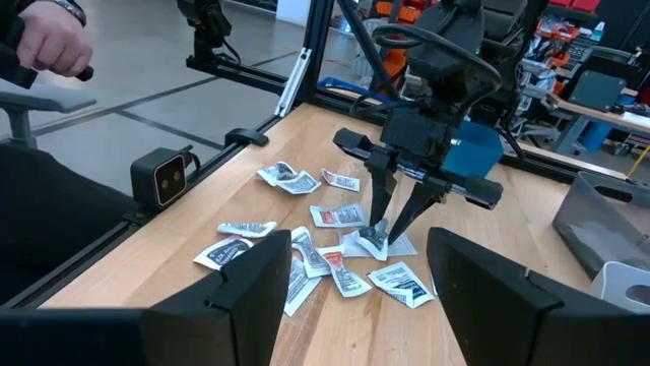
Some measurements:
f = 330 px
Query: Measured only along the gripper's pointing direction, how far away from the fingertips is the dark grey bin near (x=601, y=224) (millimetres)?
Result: Roughly 252 millimetres.
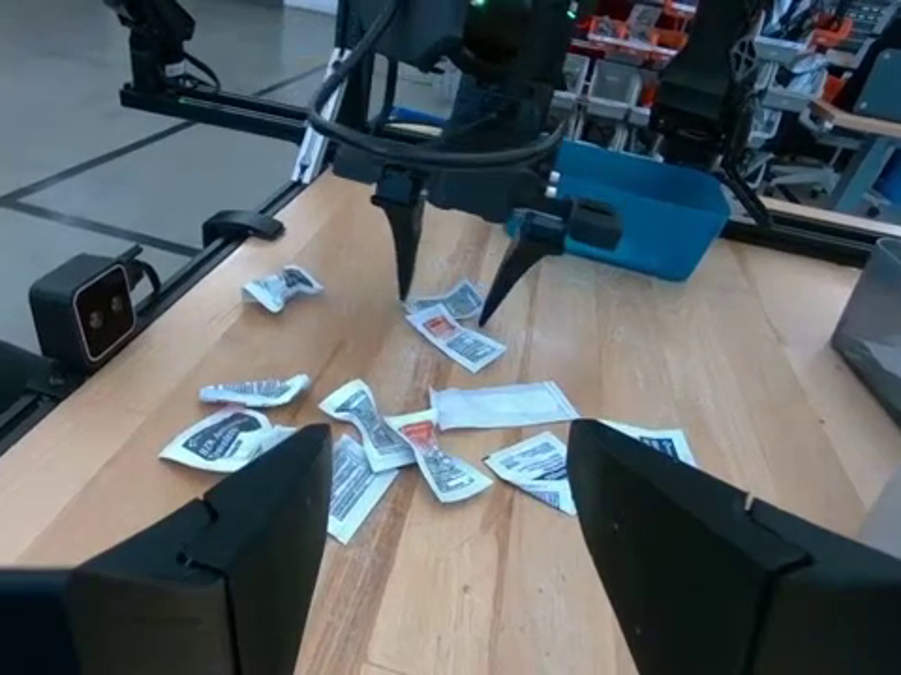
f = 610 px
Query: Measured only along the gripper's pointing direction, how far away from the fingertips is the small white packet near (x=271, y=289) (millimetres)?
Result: Roughly 296 millimetres.
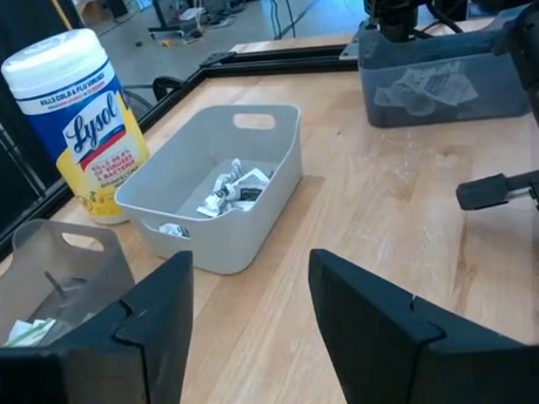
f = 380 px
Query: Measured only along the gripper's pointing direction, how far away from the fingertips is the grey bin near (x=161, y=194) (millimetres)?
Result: Roughly 316 millimetres.
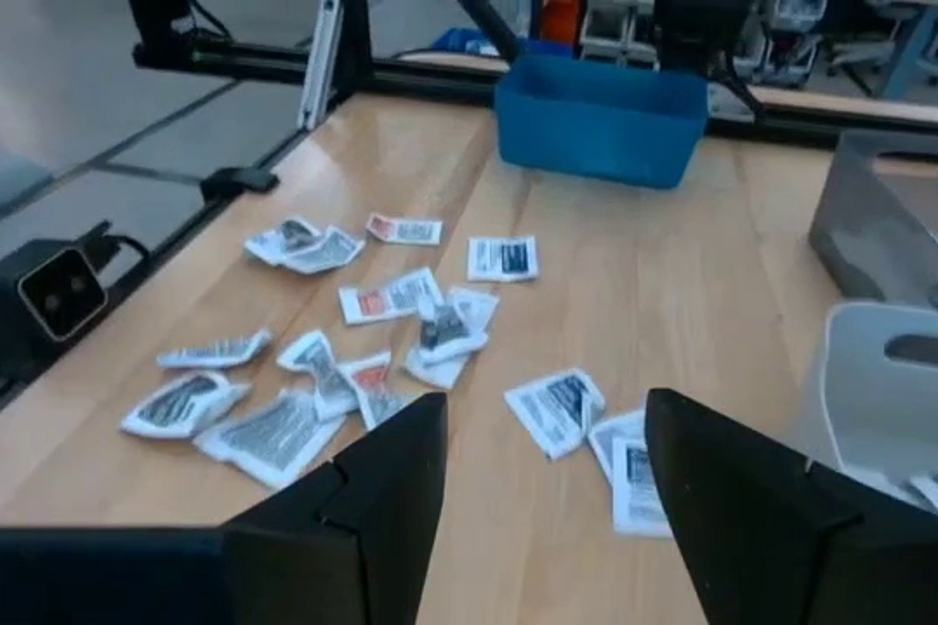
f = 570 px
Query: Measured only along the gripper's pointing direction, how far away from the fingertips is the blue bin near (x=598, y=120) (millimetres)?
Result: Roughly 404 millimetres.
